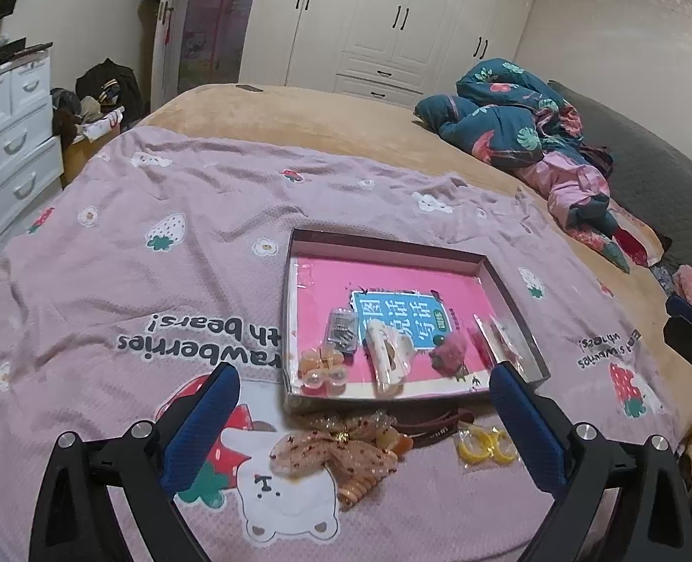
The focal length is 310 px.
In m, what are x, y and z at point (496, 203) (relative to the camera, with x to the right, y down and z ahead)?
(0.391, -0.203, 0.718)

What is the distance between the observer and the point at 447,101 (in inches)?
46.56

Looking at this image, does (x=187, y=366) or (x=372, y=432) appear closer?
(x=372, y=432)

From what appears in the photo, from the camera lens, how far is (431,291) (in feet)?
1.38

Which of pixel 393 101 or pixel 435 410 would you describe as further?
pixel 393 101

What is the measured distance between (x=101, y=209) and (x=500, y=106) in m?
1.41

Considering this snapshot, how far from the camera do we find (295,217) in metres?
0.45

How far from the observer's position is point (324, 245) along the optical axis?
1.343 feet

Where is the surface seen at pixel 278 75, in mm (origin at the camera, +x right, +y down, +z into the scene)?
(-576, -1674, 2070)

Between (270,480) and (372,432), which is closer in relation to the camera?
(270,480)

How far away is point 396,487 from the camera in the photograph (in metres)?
0.22

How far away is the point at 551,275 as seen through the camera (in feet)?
1.68

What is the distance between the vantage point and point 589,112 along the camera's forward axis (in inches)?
51.72

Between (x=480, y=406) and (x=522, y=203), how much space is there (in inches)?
26.98

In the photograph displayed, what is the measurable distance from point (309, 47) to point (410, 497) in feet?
8.87

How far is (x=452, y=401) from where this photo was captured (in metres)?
0.27

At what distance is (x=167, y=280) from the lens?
12.32 inches

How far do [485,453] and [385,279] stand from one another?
0.26 m

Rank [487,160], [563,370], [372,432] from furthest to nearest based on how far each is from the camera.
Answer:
1. [487,160]
2. [563,370]
3. [372,432]

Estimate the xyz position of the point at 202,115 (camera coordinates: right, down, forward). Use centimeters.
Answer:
(-46.2, -52.3, 80.1)

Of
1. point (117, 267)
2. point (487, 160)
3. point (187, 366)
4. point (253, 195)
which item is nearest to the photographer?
point (187, 366)

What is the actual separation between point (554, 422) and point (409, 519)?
0.669ft

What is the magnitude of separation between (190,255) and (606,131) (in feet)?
7.03
